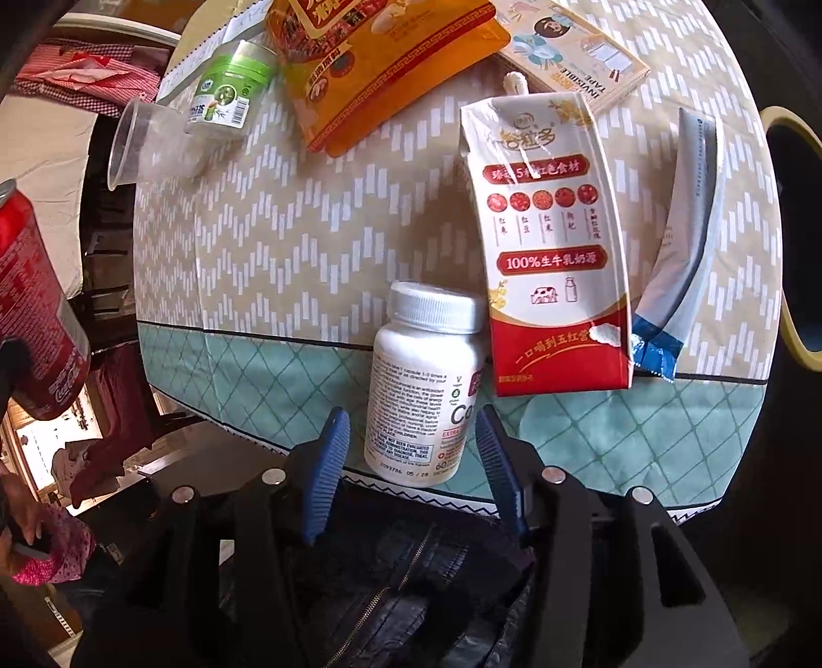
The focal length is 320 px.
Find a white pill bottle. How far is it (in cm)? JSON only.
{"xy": [427, 381], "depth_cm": 10.8}
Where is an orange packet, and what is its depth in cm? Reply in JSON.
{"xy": [391, 67], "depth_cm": 9.8}
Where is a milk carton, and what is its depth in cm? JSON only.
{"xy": [555, 247], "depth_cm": 9.2}
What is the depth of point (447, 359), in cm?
10.7
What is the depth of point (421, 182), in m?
0.140
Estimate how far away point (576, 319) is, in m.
0.094
